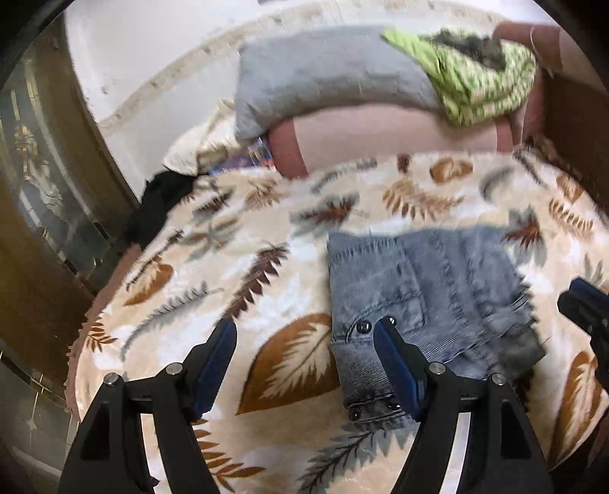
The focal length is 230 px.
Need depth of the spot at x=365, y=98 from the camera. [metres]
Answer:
0.502 metres
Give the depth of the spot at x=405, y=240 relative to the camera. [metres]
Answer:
0.257 metres
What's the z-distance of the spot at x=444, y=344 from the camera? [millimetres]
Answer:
174 millimetres
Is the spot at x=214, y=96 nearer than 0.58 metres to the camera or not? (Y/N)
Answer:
N
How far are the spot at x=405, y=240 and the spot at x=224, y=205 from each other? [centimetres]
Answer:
47.8 centimetres
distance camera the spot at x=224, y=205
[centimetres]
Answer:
58.0 centimetres
